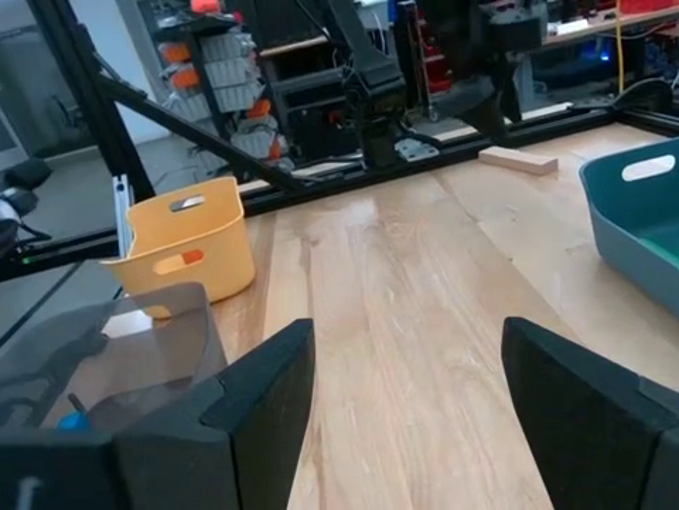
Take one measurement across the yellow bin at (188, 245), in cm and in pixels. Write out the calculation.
Actual span ≈ 13.0 cm
Opposite edges: (107, 267), (244, 232)
Span in pixels = √((244 − 107)² + (267 − 232)²) = 141 px
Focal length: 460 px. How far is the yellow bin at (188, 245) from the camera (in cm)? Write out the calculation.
Depth = focal length × actual span ÷ span in pixels = 460 × 13.0 ÷ 141 = 42.4 cm
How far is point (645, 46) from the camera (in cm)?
334.1
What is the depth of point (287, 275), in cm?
49.2
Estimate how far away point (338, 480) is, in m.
0.26
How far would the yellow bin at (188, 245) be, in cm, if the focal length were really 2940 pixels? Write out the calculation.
Depth = focal length × actual span ÷ span in pixels = 2940 × 13.0 ÷ 141 = 271.1 cm
